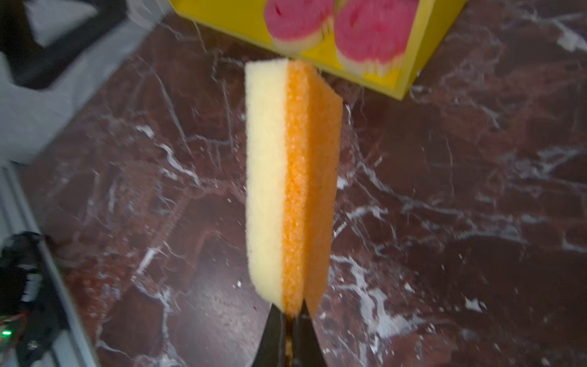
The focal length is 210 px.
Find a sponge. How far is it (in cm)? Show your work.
Pixel: (294, 107)
Opposite edges: (293, 61), (295, 315)
Size in pixels = √((295 - 293)² + (315 - 61)²) = 254 px
Actual size ≈ 7.8 cm
Distance = focal length · actual size / size in pixels = 210 · 7.8 / 254 = 6.4 cm
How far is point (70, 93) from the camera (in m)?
0.472
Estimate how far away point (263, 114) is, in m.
0.066
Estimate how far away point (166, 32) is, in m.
0.454
